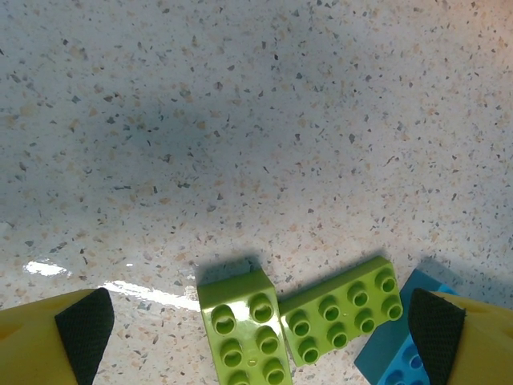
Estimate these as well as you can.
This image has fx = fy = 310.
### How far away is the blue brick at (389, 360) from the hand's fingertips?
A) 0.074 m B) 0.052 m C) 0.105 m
C)

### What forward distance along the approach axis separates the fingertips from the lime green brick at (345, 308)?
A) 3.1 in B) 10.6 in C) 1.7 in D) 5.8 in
C)

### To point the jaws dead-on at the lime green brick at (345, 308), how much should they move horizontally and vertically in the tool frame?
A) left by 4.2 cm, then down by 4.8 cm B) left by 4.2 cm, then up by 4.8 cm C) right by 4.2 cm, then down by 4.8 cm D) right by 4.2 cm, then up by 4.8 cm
C)

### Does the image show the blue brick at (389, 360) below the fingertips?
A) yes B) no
A)

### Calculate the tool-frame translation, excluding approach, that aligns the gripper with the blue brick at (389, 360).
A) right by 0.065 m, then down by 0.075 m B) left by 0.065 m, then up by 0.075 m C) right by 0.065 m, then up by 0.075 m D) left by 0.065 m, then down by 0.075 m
A)

